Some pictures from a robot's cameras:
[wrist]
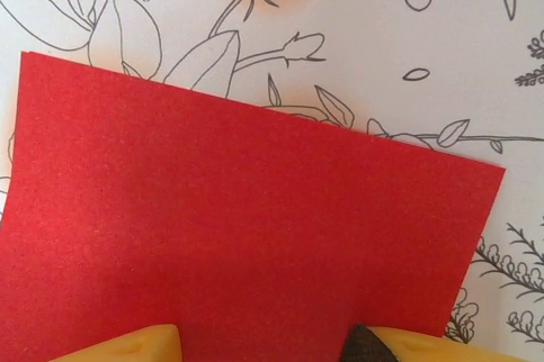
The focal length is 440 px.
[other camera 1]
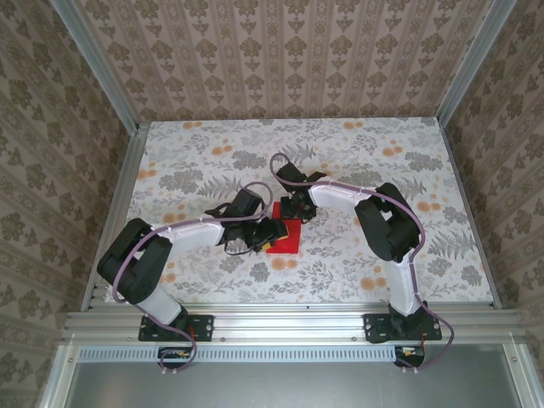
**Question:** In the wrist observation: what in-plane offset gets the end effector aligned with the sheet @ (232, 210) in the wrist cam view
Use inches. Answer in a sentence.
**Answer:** Move 0.3 inches to the left and 1.1 inches up.

